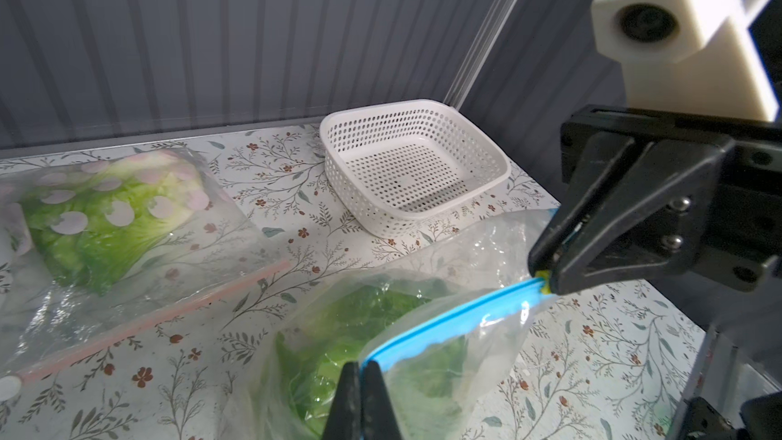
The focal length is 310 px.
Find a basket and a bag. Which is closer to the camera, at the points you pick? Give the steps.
Basket: at (411, 161), depth ≈ 64.0 cm
Bag: at (133, 244), depth ≈ 31.9 cm
Depths: 31.9 < 64.0
Answer: bag
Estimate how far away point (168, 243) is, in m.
0.388
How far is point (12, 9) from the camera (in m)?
0.343
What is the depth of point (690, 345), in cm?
53.0
